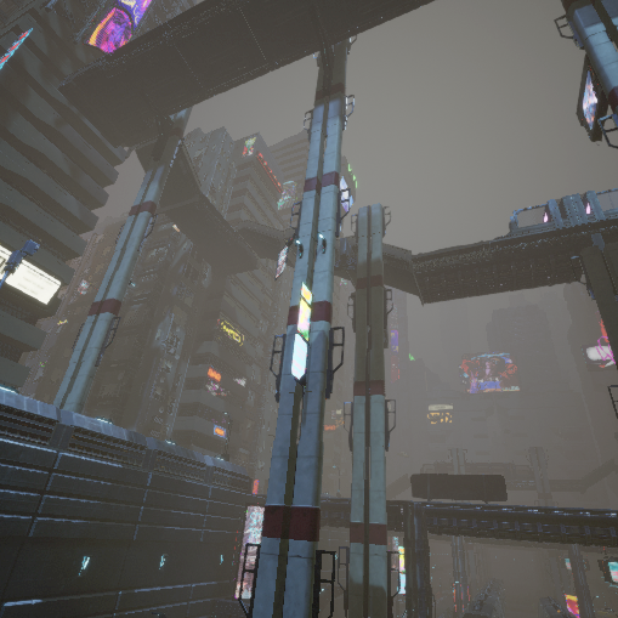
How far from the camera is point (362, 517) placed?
75.3 feet

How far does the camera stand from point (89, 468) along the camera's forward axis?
1972 centimetres

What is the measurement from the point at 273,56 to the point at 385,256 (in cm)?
1777

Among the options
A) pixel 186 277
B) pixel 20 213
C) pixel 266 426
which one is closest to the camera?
pixel 20 213

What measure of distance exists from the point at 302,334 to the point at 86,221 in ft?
92.8

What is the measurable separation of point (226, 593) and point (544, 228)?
117 ft

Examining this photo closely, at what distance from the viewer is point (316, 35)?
29130 millimetres

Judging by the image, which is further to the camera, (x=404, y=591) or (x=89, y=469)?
(x=404, y=591)

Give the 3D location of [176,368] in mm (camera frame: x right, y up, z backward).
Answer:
(-15042, -6840, -44045)

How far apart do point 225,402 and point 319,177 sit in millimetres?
31222

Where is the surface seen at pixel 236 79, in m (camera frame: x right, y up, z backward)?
(-5.90, 18.51, -32.32)

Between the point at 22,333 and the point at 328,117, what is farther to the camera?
the point at 22,333

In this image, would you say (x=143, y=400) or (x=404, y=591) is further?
(x=143, y=400)

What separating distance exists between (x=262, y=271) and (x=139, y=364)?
26086 millimetres

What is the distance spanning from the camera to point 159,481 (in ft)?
77.5

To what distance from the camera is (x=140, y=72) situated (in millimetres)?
32507

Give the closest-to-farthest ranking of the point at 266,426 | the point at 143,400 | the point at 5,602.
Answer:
the point at 5,602, the point at 143,400, the point at 266,426

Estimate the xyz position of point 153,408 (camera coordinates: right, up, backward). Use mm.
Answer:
(-15373, -9911, -38199)

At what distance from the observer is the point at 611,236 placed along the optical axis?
1072 inches

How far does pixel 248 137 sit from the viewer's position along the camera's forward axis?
66.4 metres

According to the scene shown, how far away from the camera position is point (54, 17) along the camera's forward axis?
118 ft

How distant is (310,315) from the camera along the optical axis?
18221 mm

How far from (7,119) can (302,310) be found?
30.0m
